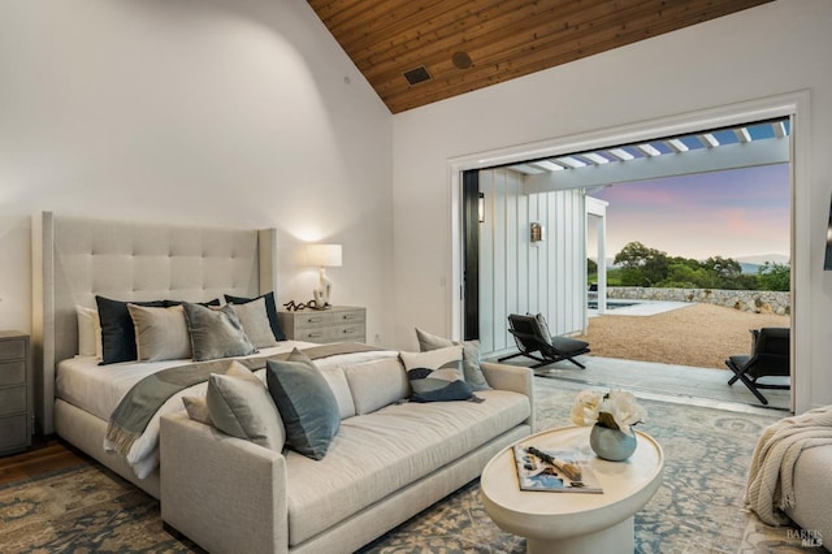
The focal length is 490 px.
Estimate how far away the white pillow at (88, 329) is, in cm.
355.7
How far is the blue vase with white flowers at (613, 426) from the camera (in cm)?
204.3
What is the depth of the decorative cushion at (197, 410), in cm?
210.6
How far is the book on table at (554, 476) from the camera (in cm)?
193.4
